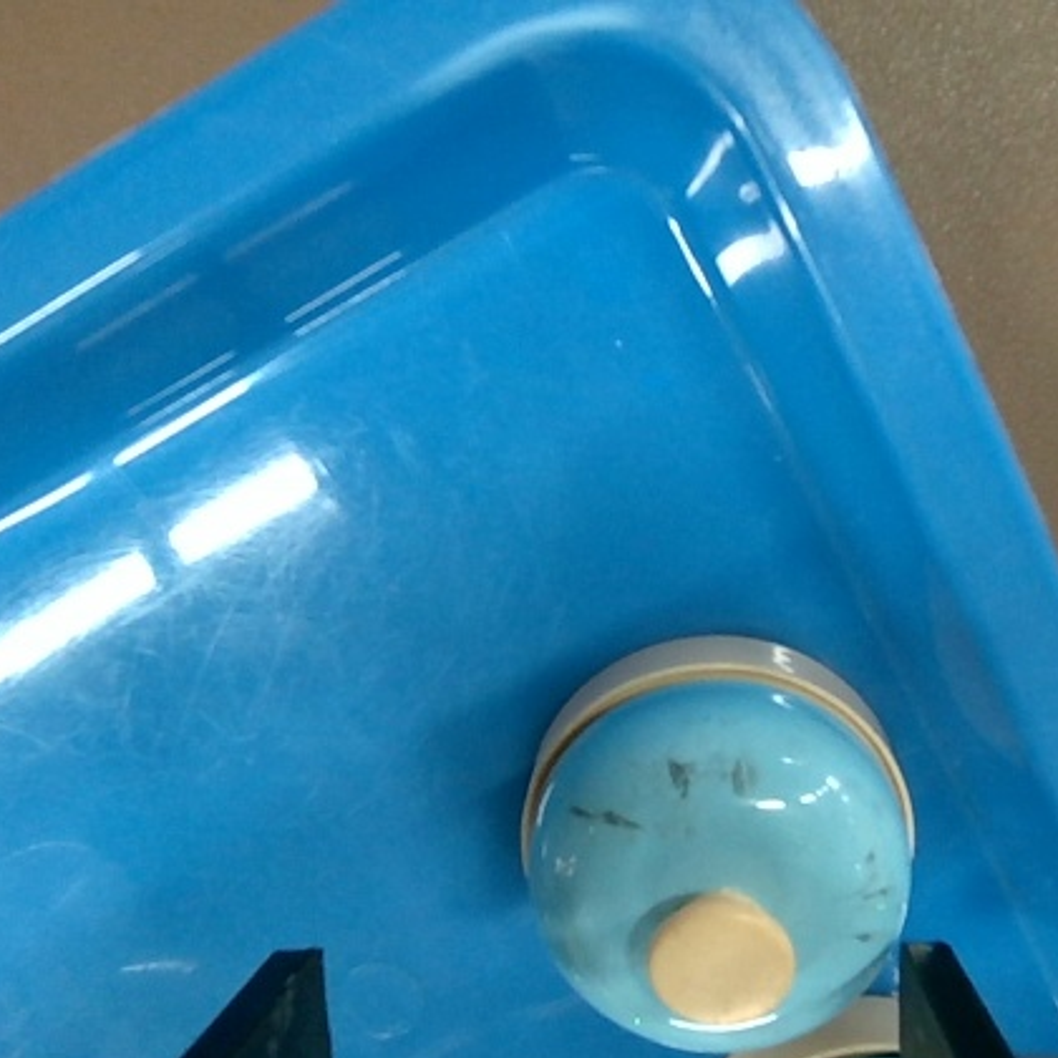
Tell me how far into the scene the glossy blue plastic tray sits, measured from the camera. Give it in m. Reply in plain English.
It's roughly 0.130 m from the lens.
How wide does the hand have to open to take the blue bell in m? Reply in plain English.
Roughly 0.060 m.
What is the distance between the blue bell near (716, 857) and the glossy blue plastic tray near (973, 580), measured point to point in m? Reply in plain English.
Close to 0.051 m.
